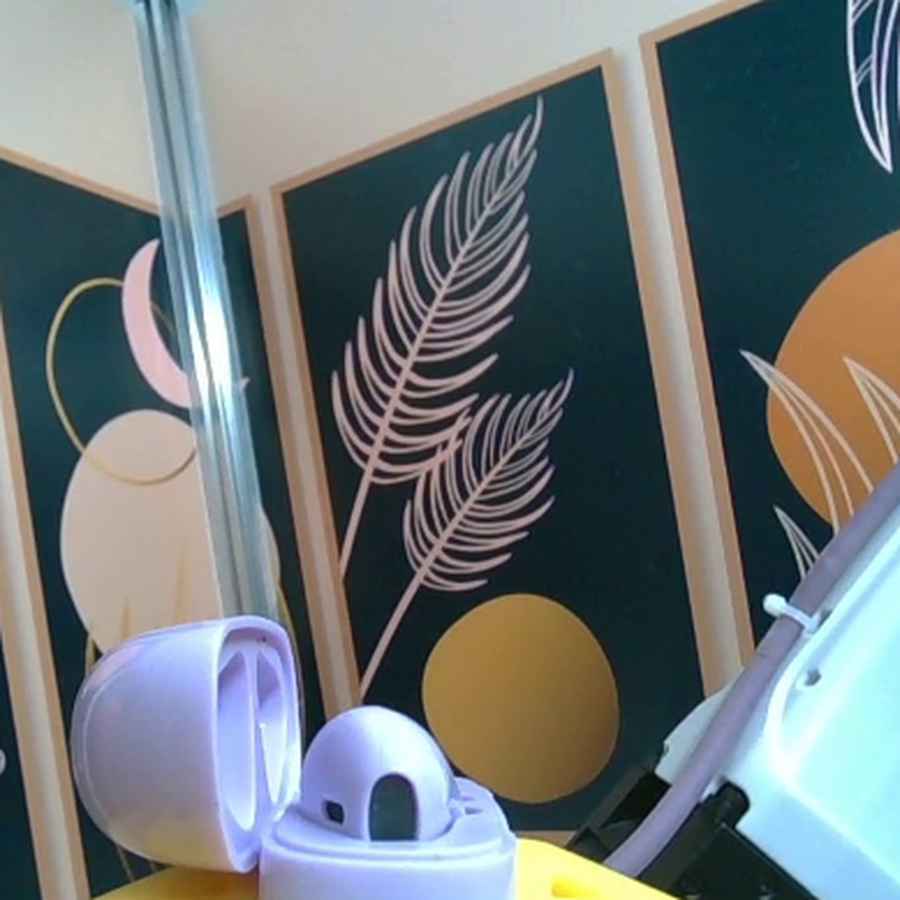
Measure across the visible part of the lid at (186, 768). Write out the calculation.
True size ≈ 2.0 cm
Endpoints: (180, 626), (191, 866)
Size in the image = √((191 - 180)² + (866 - 626)²) = 240 px
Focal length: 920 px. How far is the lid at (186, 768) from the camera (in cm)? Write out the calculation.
Distance = focal length · true size / size in the image = 920 · 2.0 / 240 = 7.7 cm
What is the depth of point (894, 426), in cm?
63.8
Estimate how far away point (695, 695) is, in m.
0.718
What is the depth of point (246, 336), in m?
0.890
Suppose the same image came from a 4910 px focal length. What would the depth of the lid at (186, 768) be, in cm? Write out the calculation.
Distance = focal length · true size / size in the image = 4910 · 2.0 / 240 = 40.9 cm
